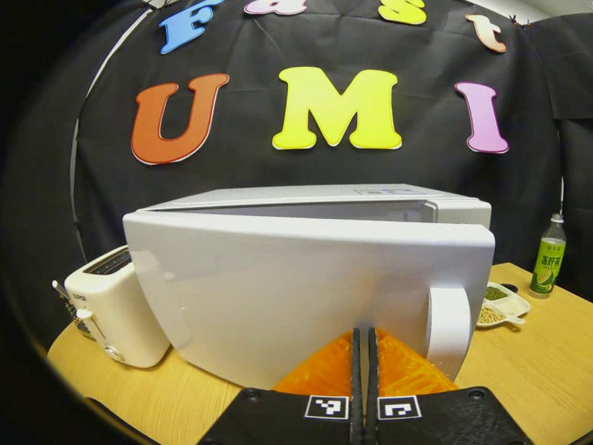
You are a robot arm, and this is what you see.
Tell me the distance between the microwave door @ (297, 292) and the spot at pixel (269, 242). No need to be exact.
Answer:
37 millimeters
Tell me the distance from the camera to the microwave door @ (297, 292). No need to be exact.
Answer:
141 millimeters
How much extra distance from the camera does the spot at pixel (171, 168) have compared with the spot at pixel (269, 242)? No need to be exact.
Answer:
430 millimeters
